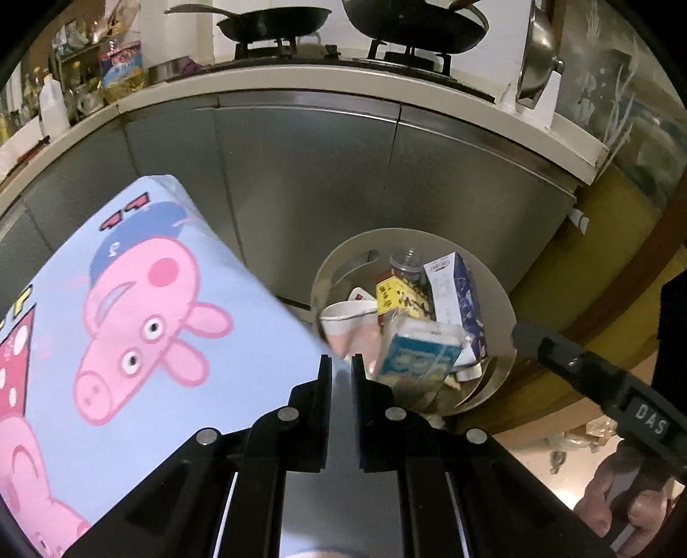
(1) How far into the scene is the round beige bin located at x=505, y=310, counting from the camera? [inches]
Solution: 9.7
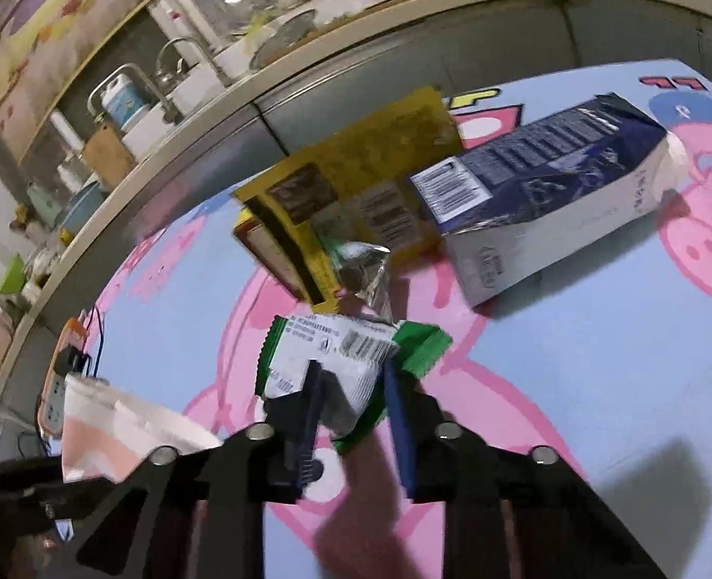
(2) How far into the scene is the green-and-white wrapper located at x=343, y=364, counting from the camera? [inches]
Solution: 4.9
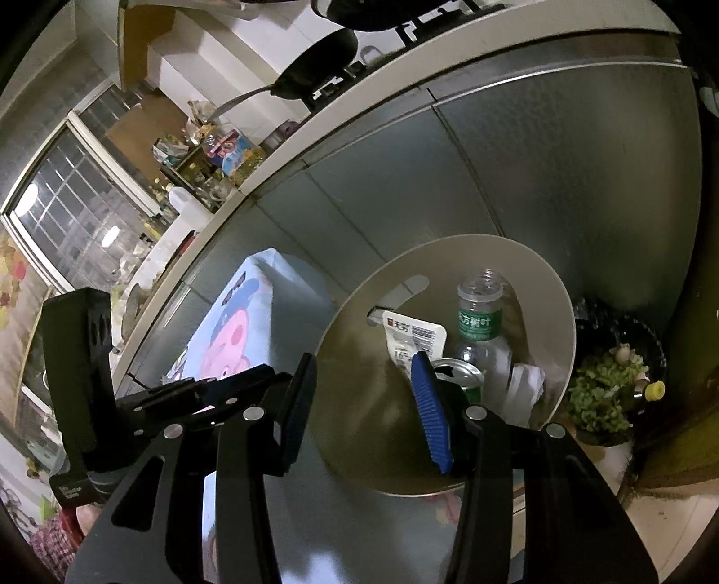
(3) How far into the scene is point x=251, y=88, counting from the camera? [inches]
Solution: 36.2
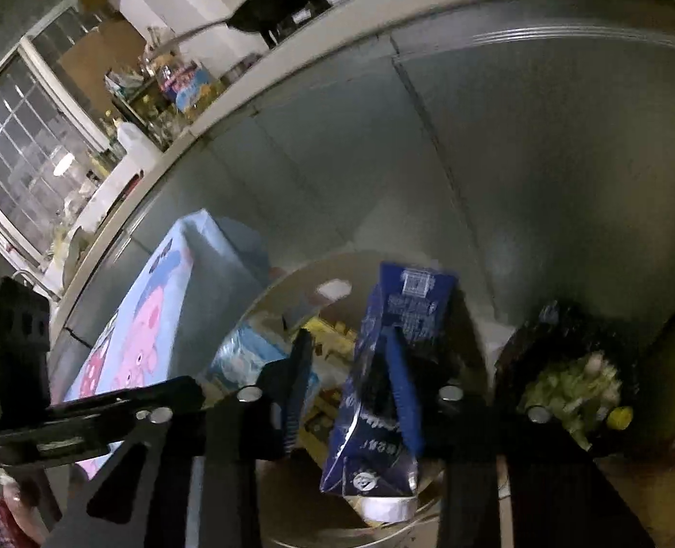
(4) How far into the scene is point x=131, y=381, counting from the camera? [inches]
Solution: 10.6
